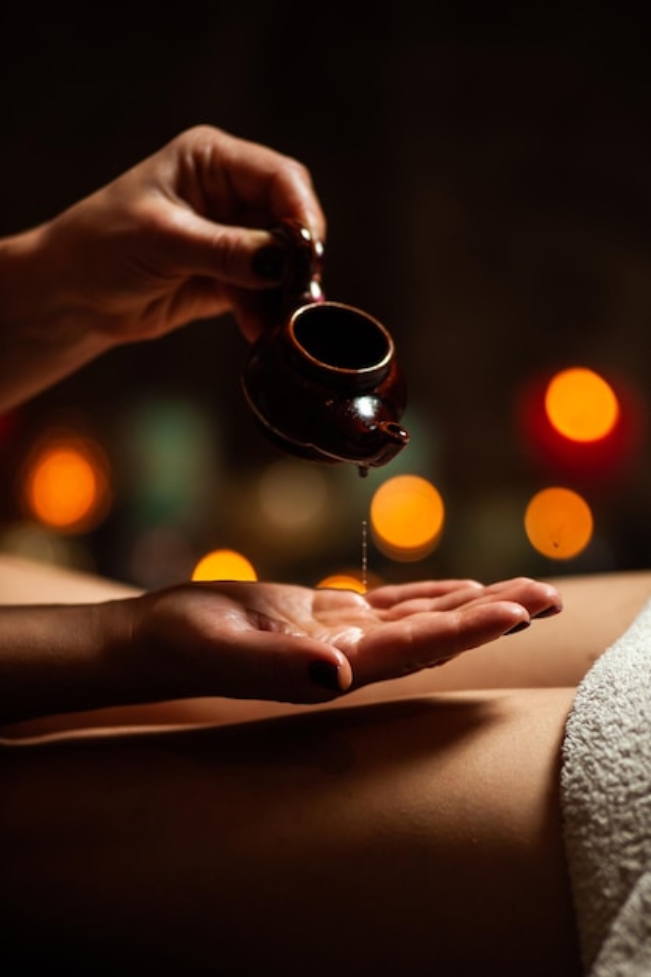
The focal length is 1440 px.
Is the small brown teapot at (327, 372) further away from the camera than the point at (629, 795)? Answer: Yes.
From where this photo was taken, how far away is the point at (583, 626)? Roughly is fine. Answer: About 25 in from the camera.
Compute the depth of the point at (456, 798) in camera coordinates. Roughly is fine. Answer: Maybe 19 in.
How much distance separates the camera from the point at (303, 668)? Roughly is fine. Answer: Roughly 20 in from the viewpoint.
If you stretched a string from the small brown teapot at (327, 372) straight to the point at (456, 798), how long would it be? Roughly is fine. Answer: roughly 7 in
